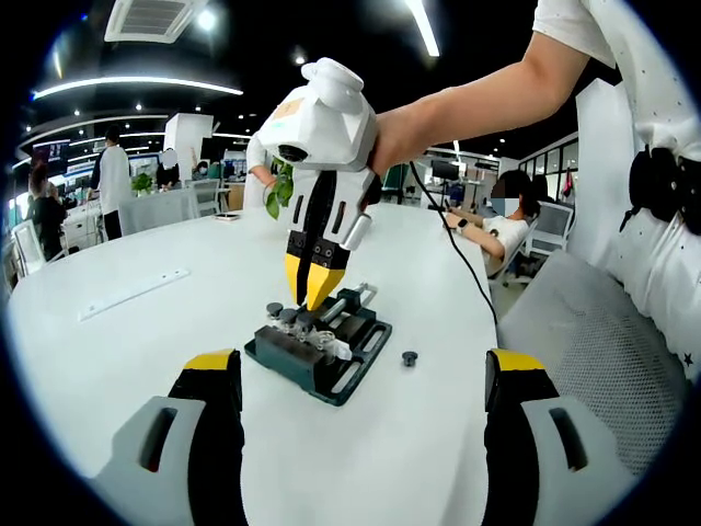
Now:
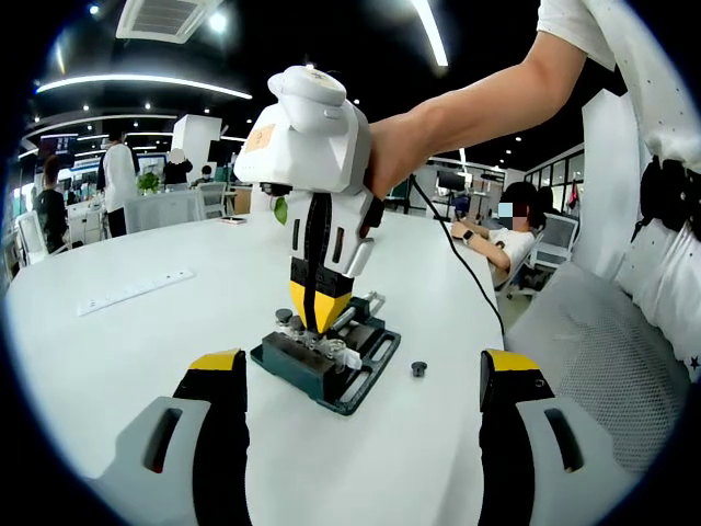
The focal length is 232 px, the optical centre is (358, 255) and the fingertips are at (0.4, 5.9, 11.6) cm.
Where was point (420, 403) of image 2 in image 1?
[412, 394]
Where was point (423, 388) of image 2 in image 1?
[414, 378]
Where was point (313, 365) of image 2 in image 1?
[304, 357]
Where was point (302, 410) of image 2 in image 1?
[294, 401]
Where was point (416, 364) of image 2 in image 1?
[407, 354]
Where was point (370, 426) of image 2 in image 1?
[363, 417]
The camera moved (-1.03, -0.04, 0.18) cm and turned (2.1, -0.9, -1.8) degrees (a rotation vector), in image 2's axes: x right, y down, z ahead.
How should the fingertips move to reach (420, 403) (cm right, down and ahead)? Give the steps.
Same point in image 1: (412, 394)
Lens distortion: too large to triangulate
Depth by eye: about 20.5 cm
Right of the camera: about 6.6 cm
Down from the camera: about 15.9 cm
From the fingertips = (right, down, depth) - fingertips = (6.6, 15.9, 20.5) - (0.4, 5.9, 11.6) = (6.2, 10.0, 8.9) cm
If I closed now, would that point be between the fingertips? no
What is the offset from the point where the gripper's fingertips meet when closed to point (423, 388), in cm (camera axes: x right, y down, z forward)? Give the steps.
Same point in image 1: (414, 378)
Lens distortion: too large to triangulate
Depth by eye: about 22.7 cm
Right of the camera: about 7.4 cm
Down from the camera: about 15.3 cm
From the fingertips = (right, down, depth) - fingertips = (7.4, 15.3, 22.7) - (0.4, 5.9, 11.6) = (7.0, 9.4, 11.1) cm
If I closed now, would that point be between the fingertips? no
